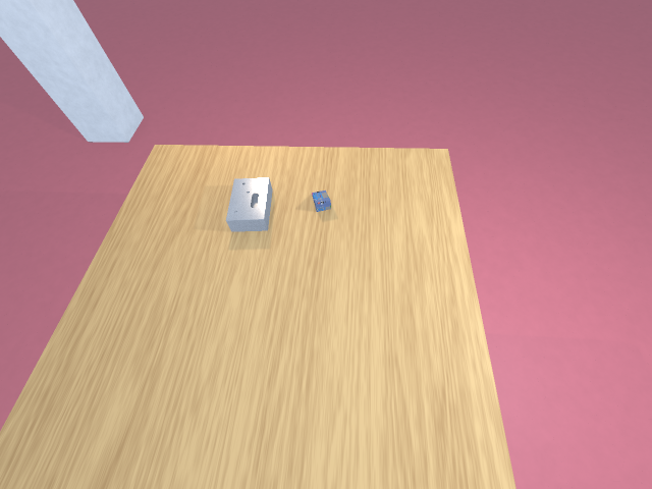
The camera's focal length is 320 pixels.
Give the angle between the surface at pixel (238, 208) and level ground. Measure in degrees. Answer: 0
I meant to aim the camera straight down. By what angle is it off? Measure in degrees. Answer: 33
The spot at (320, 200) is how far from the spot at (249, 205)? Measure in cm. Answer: 20.9
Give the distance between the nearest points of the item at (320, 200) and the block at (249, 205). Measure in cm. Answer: 12.6
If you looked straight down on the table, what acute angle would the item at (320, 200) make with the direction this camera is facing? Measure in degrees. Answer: 9
